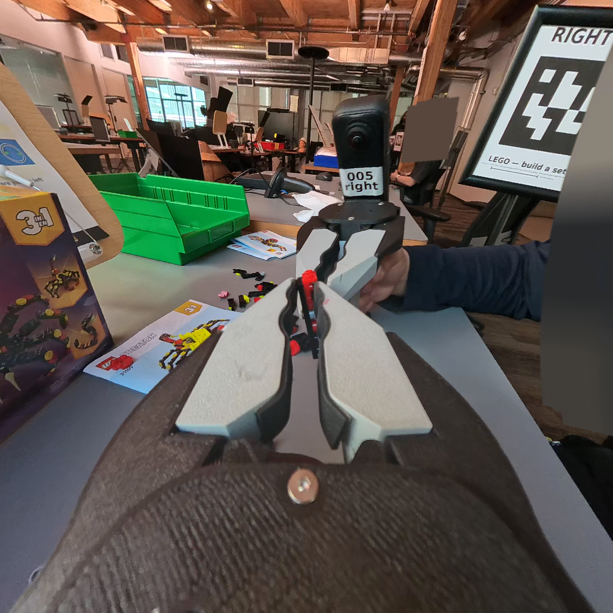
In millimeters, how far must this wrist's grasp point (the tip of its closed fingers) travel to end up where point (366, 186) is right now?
151

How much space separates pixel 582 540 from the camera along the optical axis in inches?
5.80

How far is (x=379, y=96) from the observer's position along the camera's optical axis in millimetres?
198

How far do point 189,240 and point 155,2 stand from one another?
25.815 ft

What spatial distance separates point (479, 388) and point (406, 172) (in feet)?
11.617

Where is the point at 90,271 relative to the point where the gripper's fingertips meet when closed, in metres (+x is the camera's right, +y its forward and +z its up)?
(-0.319, 0.227, 0.037)

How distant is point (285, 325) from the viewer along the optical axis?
105 millimetres

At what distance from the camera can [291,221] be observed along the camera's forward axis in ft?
2.005

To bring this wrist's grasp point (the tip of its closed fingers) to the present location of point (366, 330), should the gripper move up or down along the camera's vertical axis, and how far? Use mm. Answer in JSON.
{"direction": "down", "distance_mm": 24}

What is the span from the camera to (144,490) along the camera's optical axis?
5.2 centimetres

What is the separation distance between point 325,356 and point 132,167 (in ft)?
20.984

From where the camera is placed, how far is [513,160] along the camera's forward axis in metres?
0.604

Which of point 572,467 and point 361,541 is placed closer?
point 361,541

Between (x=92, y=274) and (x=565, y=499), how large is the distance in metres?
0.549

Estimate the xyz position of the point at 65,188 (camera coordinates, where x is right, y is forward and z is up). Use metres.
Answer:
(-0.263, 0.280, 0.129)

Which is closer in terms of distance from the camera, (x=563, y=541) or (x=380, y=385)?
(x=380, y=385)

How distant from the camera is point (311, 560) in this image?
41mm

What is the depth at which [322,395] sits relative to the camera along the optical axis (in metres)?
0.072

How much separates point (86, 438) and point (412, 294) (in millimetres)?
355

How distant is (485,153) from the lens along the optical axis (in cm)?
61.8

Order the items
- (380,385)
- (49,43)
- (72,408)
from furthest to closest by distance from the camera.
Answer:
(49,43)
(72,408)
(380,385)

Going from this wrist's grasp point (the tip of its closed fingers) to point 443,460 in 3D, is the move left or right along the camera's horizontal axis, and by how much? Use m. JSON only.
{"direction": "right", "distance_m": 0.031}

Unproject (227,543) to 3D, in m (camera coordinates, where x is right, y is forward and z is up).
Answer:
(-0.013, 0.043, -0.039)

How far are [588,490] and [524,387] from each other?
1229 mm

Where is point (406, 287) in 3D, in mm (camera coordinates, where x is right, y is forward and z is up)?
(134, 346, 26)

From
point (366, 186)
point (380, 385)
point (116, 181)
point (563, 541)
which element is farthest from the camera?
point (116, 181)

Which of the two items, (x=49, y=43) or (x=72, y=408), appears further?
(x=49, y=43)
